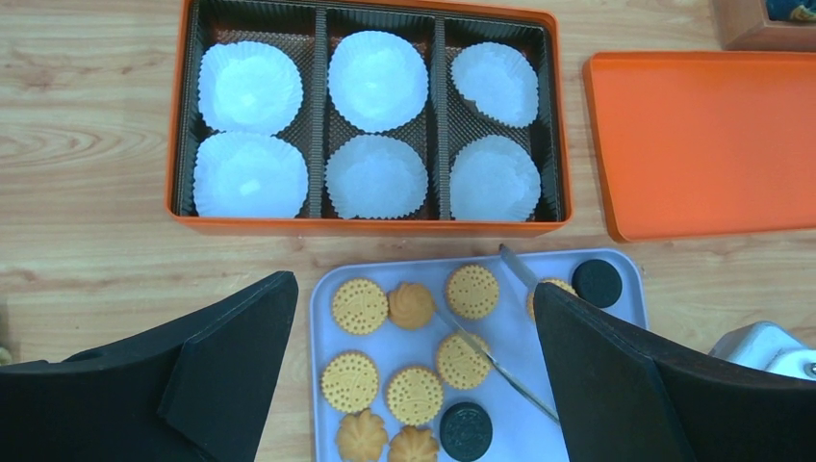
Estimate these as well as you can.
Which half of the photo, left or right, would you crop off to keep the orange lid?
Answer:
left
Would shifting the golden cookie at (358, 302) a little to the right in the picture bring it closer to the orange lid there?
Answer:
yes
